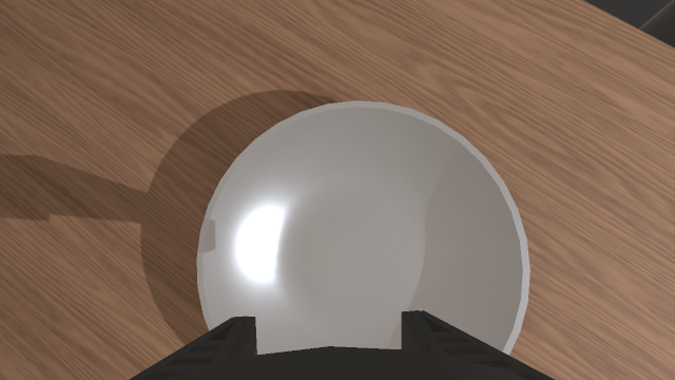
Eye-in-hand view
Q: Measure how much further back pixel x=47, y=210 is relative to the bowl seen at x=362, y=233. (in mm) Roughly is fine.
A: The gap is 36 mm.
Q: camera to pixel x=551, y=98 distance pls
(in mm) Roughly is fine.
A: Somewhere near 218 mm.
Q: How far back from the lens is pixel x=2, y=224? (in mm) Roughly is fine.
A: About 263 mm from the camera.
Q: What depth does the camera see pixel x=111, y=155 at? (in mm) Roughly is fine.
A: It's about 255 mm away.
